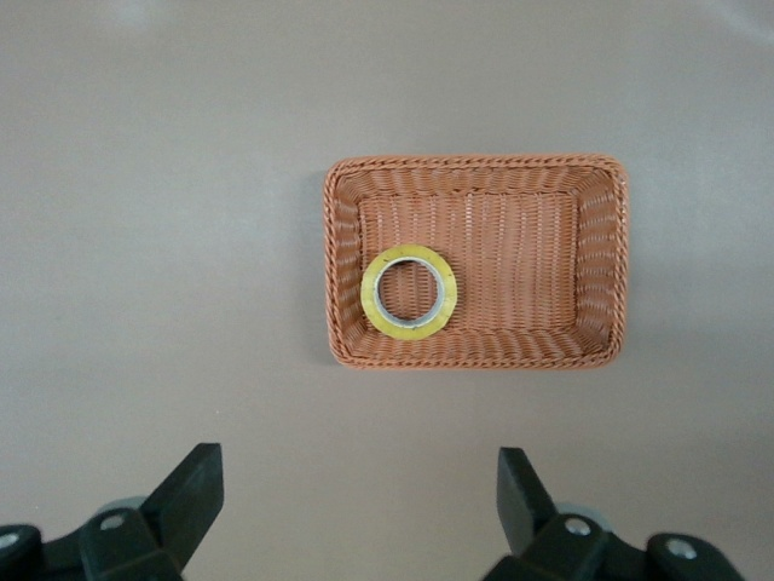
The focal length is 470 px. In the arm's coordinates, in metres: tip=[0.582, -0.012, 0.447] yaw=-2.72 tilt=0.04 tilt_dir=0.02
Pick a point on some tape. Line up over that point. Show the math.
Tape: pixel (409, 329)
Where the gripper would land: (394, 322)
Offset right in the image ≈ 0.017 m
Offset up in the image ≈ -0.010 m
Image right, in the arm's axes = (cos(yaw), sin(yaw)) = (cos(-2.72), sin(-2.72)) = (-0.912, -0.409)
Image up, in the arm's axes = (-sin(yaw), cos(yaw)) = (0.409, -0.912)
Move = offset right × image right + offset up × image up = 0.017 × (-0.912, -0.409) + (-0.010) × (0.409, -0.912) = (-0.020, 0.002) m
New position = tip + move = (0.582, -0.012) + (-0.020, 0.002) = (0.562, -0.010) m
Length of the move = √((-0.020)² + 0.002²) = 0.02010 m
Lined up before the move (within 0.02 m)? 0.02010 ≥ 0.02, so no
